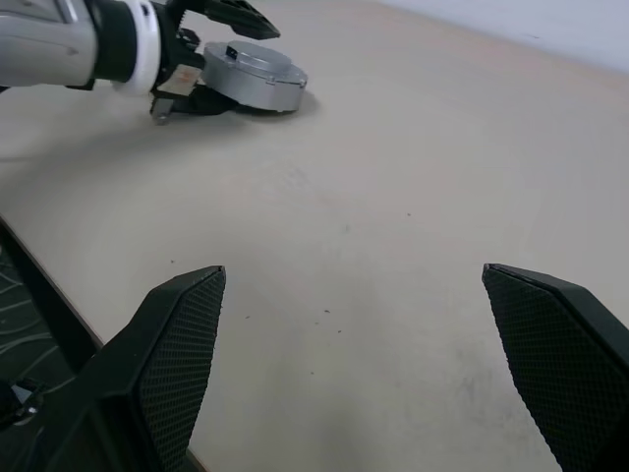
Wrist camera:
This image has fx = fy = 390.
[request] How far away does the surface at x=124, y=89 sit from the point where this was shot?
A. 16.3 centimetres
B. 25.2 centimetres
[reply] B
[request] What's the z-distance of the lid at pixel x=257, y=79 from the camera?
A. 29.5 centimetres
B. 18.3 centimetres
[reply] A
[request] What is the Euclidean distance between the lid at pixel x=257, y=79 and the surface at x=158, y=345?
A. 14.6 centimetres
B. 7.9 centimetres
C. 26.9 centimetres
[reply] C
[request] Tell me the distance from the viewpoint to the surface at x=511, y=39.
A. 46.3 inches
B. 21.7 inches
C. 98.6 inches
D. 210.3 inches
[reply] B
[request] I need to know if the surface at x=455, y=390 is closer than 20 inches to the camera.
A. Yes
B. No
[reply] A
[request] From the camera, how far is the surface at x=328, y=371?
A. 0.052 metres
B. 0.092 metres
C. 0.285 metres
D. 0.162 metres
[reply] D
